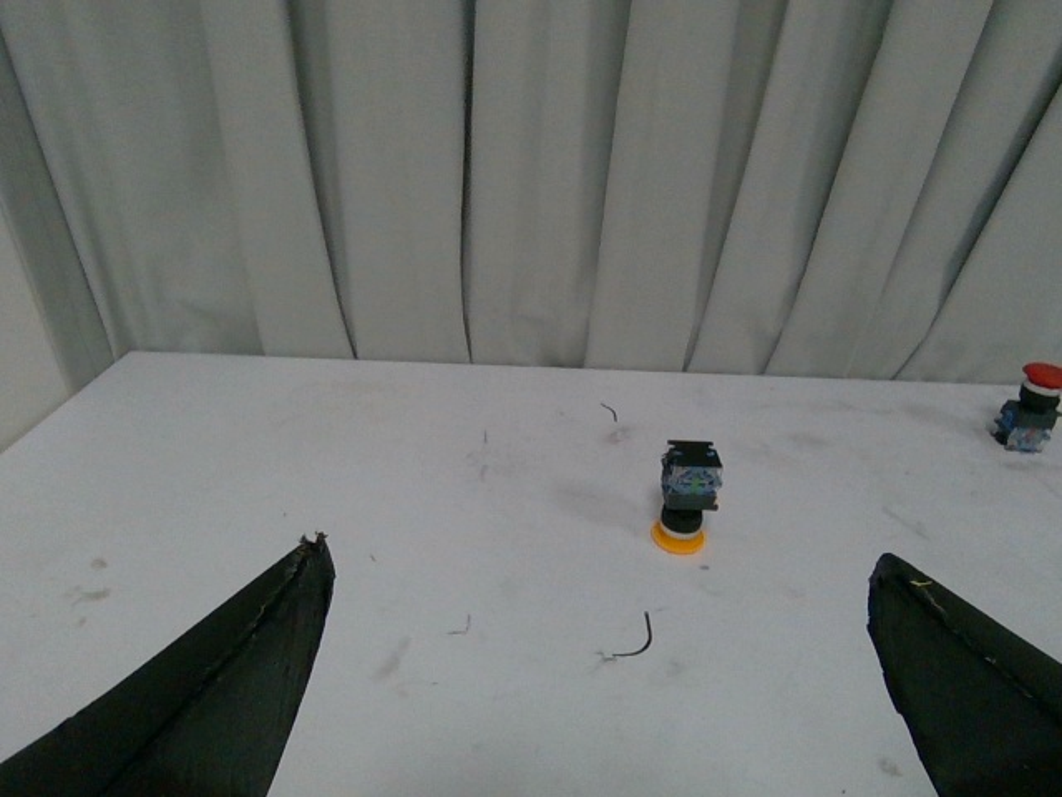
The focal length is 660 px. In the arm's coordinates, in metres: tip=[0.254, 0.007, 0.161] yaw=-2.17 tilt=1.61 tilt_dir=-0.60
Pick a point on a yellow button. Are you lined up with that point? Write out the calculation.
Yellow button: pixel (687, 495)
Spot straight below the gripper: below the image
Error right in the image ≈ 0.104 m
Error up in the image ≈ 0.288 m
Image right, in the arm's axes = (cos(yaw), sin(yaw)) = (cos(-2.17), sin(-2.17)) = (-0.564, -0.826)
Image up, in the arm's axes = (-sin(yaw), cos(yaw)) = (0.826, -0.564)
Move = error right * image right + error up * image up = 0.104 * (-0.564, -0.826) + 0.288 * (0.826, -0.564) = (0.179, -0.248) m
New position = tip + move = (0.254, 0.007) + (0.179, -0.248) = (0.433, -0.241) m
Distance to move = sqrt(0.179^2 + (-0.248)^2) = 0.306 m
Lined up (within 0.02 m)? 0.306 >= 0.02, so no
